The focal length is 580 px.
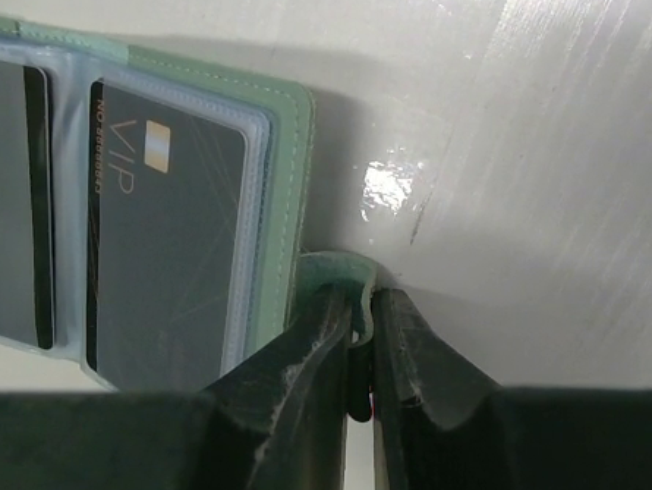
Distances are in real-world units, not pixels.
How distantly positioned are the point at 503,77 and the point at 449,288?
53 millimetres

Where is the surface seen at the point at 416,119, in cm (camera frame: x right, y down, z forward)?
(2.2, -2.9, 13.3)

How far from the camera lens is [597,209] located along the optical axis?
0.413 ft

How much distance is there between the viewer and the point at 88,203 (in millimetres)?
159

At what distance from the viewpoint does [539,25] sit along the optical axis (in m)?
0.118

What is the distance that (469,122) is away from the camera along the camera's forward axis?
129 millimetres

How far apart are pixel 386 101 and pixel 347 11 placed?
22mm

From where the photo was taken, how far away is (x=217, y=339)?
147 mm

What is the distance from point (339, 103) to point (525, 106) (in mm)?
44

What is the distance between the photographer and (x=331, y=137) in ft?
0.460

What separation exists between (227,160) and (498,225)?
6.5 centimetres

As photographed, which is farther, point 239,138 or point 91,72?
point 91,72

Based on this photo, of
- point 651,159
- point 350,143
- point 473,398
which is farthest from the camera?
point 350,143

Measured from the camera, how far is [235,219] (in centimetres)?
13.5

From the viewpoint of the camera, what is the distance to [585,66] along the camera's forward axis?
0.118 m

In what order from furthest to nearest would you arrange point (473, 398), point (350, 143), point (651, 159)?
point (350, 143) > point (651, 159) > point (473, 398)

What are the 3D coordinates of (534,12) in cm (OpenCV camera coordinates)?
(4.5, -5.0, 11.7)

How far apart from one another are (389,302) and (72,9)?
0.113m

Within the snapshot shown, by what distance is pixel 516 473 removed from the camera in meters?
0.029

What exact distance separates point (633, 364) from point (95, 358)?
14.9 cm

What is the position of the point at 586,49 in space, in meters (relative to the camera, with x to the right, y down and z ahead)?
(0.056, -0.042, 0.116)

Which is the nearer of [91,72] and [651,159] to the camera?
[651,159]
